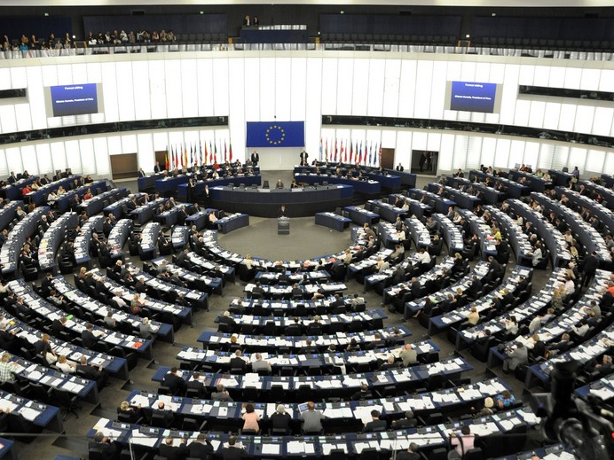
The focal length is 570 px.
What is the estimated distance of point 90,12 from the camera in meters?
39.4

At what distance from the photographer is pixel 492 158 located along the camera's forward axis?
38166mm

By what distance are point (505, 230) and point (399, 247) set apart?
18.5ft

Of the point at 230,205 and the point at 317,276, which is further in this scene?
the point at 230,205

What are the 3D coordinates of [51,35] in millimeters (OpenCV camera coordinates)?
(-17232, -13083, 37784)

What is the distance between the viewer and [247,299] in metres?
19.6

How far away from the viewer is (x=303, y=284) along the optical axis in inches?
841

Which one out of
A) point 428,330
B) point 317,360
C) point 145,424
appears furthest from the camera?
point 428,330

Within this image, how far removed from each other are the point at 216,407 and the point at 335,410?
2808mm

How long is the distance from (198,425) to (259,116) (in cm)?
2943

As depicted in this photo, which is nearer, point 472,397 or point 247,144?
point 472,397

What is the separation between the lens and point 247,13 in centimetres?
4179

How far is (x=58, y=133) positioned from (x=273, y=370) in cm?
2749

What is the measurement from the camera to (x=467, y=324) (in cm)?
1797

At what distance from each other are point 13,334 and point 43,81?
23.5 m

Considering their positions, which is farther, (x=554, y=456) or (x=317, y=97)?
(x=317, y=97)

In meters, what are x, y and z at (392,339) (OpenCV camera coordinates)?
(2.50, 3.20, 16.74)

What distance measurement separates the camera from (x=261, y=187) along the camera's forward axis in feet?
108

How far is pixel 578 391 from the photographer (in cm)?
1347

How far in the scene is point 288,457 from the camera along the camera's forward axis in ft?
37.8

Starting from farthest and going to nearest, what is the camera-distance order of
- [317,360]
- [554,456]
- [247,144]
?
1. [247,144]
2. [317,360]
3. [554,456]

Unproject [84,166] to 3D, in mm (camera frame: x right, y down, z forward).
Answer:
(-14682, -4221, 37141)

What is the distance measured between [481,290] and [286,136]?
74.5 feet
